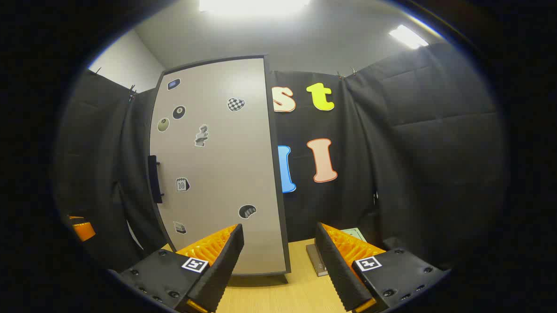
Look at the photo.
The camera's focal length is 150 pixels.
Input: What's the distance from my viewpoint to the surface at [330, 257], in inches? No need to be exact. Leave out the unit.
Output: 3
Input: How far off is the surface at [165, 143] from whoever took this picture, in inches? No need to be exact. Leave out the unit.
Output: 13
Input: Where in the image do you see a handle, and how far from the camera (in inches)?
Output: [154, 179], 11 inches
